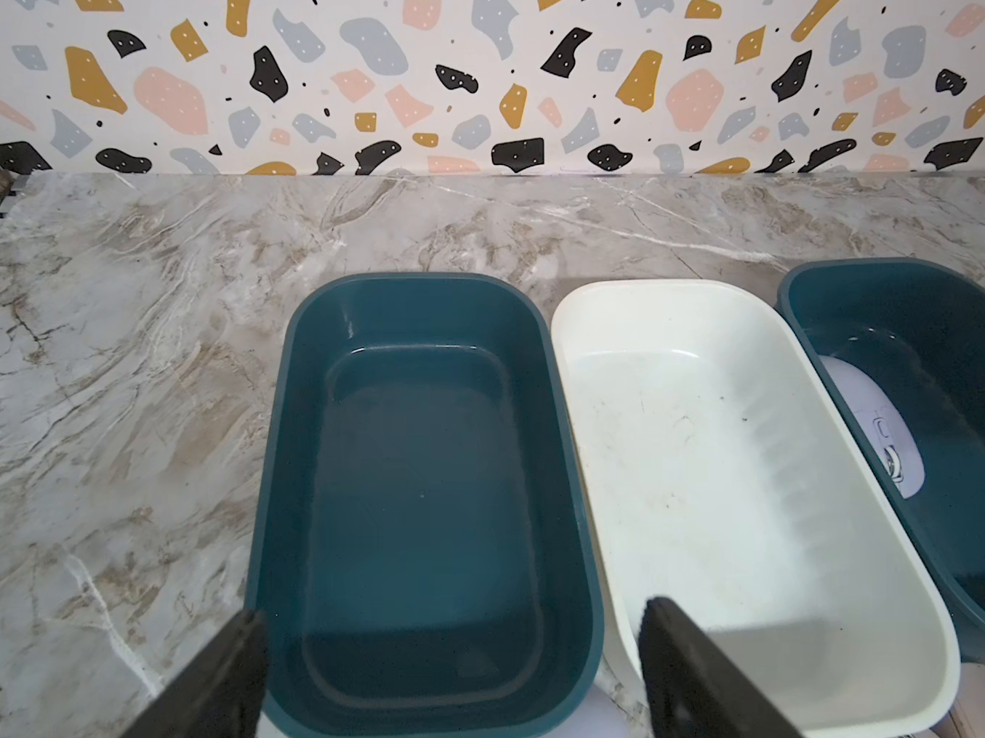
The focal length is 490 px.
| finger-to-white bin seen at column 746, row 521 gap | 29.8 centimetres. |
